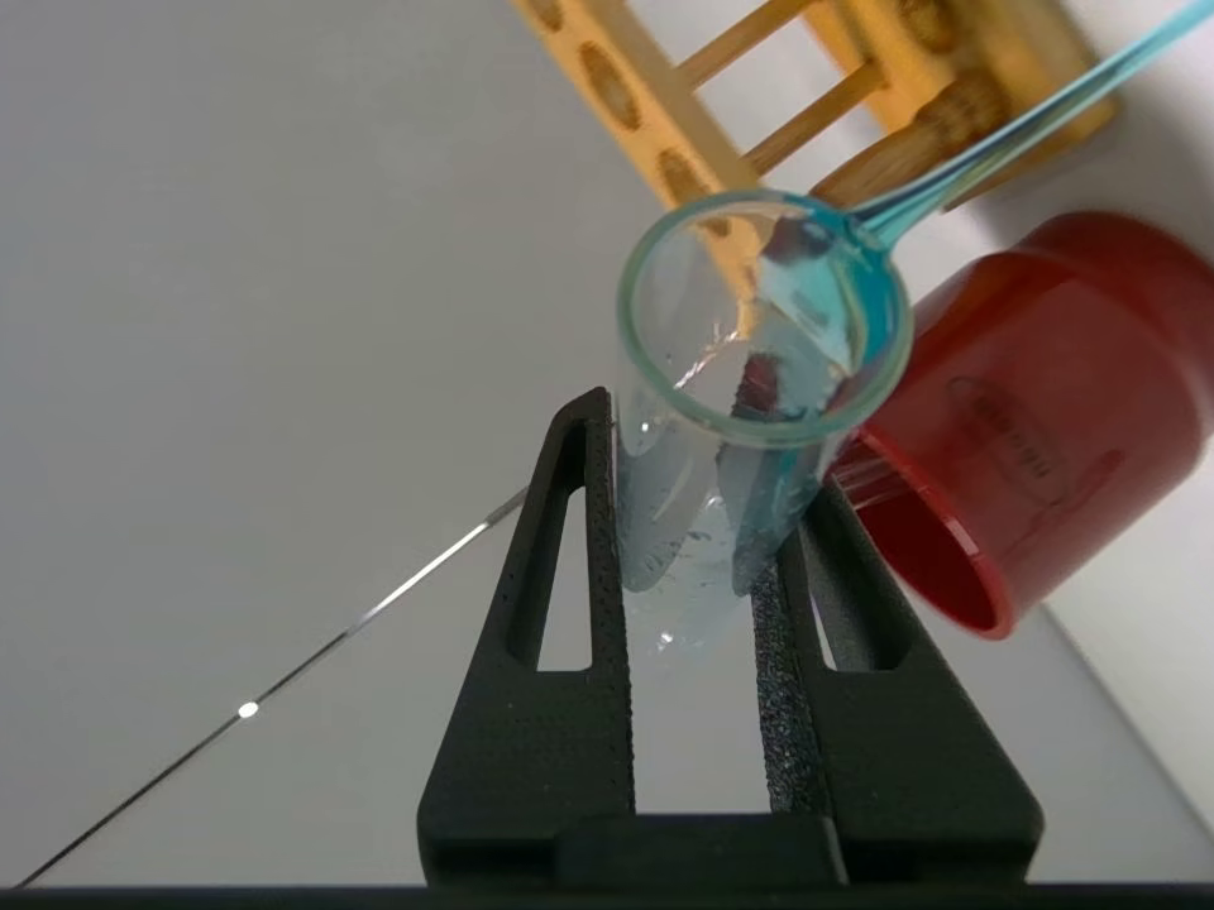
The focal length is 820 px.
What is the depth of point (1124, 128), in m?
0.191
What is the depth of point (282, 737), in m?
0.395
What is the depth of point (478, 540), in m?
0.399
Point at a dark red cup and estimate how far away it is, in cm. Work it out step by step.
Pixel: (1089, 351)
Edges: (937, 288), (1139, 516)
Apparent size = √((1139 − 937)² + (516 − 288)²) = 305 px
Physical size ≈ 7.5 cm
Distance = focal length × physical size / apparent size = 820 × 7.5 / 305 = 20.2 cm
